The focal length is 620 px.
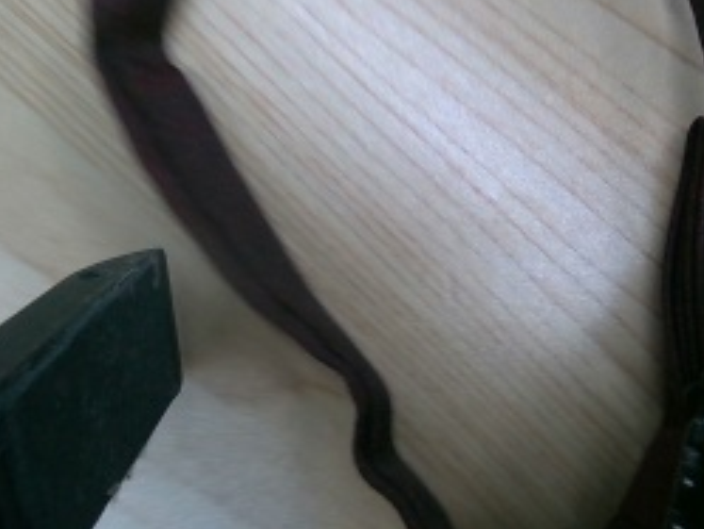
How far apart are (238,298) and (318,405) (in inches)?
0.85

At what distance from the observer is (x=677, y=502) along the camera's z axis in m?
0.075

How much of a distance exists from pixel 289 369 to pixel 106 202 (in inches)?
1.57

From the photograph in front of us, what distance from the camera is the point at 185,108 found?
0.102 m

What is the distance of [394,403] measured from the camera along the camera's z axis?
10.2 cm

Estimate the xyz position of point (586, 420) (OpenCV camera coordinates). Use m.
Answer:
(0.039, 0.026, 0.100)

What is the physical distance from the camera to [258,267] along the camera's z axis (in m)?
0.102

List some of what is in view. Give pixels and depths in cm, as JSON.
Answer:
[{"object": "strap", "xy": [241, 250], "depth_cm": 10.2}]

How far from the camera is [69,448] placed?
6.6cm

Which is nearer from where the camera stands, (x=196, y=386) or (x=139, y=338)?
(x=139, y=338)

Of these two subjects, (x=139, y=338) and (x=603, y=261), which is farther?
(x=603, y=261)

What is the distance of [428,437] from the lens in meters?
0.102

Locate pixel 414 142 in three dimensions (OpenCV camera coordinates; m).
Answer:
(0.010, -0.020, 0.101)

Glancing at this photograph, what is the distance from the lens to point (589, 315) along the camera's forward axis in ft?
0.328

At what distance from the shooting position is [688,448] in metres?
0.075

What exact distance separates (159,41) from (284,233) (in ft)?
0.122
